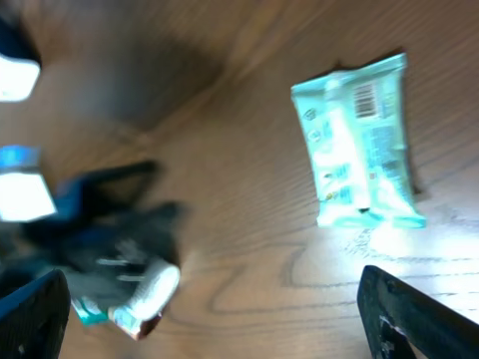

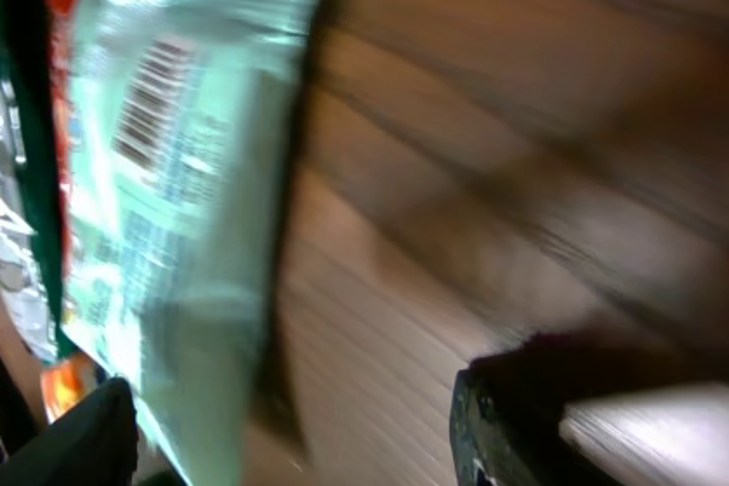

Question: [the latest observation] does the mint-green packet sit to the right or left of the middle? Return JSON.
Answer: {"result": "left"}

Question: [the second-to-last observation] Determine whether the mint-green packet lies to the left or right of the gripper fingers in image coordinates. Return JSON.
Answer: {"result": "right"}

